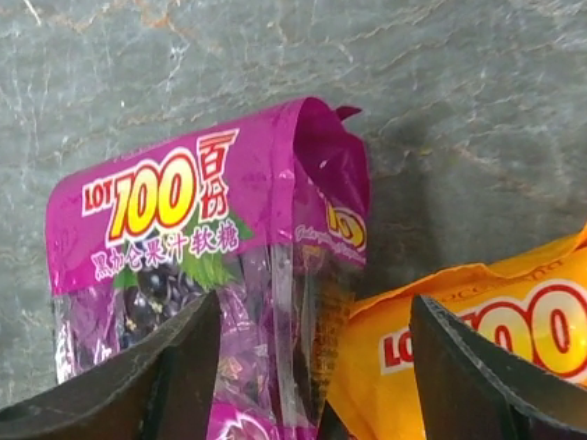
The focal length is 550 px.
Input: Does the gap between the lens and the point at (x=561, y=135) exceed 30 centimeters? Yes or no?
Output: No.
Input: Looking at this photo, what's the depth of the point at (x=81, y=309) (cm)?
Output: 21.5 centimeters.
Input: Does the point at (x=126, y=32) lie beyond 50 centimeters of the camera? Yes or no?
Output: No.
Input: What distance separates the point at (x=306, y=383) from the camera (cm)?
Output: 16.5 centimeters.
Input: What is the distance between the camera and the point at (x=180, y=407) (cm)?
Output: 10.7 centimeters.
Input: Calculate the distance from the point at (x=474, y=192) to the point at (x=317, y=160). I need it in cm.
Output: 7.3 centimeters.
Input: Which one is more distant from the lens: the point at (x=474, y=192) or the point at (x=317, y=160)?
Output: The point at (x=474, y=192).
